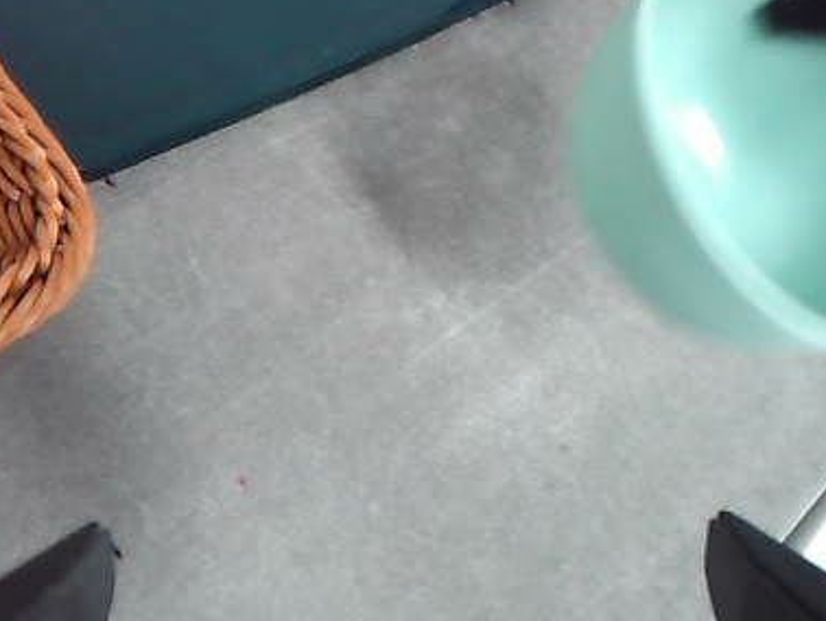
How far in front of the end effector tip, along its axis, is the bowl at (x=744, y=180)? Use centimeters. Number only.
21.8
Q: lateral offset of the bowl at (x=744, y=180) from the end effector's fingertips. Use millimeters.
108 right
